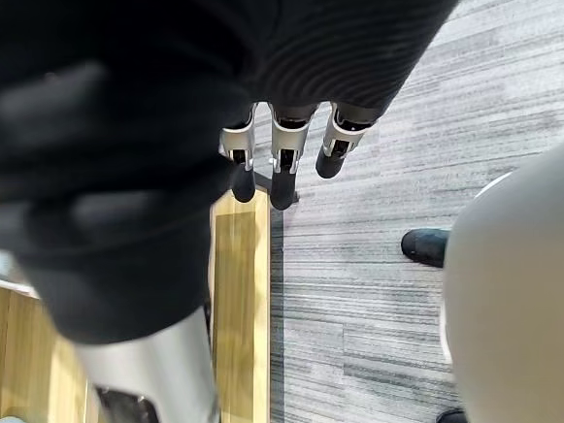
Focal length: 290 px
Order the spot at 203,356 and the spot at 494,345 by distance to the camera: which is closest? Answer: spot at 203,356
If I'm looking through this camera, how far away is the spot at 367,388 (cm)? Leave out the unit. Answer: 56
Quick one: depth of the spot at 448,98 (cm)? Leave out the unit. Answer: 56
Depth estimate for the spot at 249,206, please. (in cm) Leave out the unit. Answer: 63
What's the depth to the spot at 457,128 (cm)? Leave out the unit. Answer: 55
If you stretched a string from the spot at 457,128 straight to the spot at 342,76, how long would it be (cm)? Leave out the unit. Answer: 57
how far apart the spot at 203,356 and the spot at 367,388
(in cm) Leave out the unit. Answer: 61
